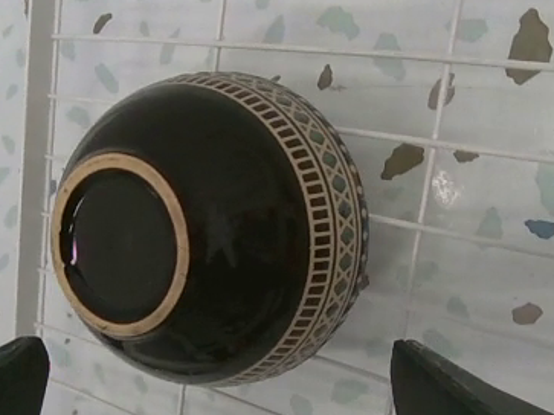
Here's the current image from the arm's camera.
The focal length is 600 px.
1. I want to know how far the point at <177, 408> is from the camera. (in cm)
About 29 cm
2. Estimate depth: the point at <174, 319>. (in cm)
About 16 cm
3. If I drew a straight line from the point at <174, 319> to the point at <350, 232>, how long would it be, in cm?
About 6 cm
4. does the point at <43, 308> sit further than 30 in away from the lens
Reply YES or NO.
NO
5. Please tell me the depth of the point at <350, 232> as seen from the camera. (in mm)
About 185 mm
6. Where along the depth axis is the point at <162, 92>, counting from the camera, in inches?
About 7 in
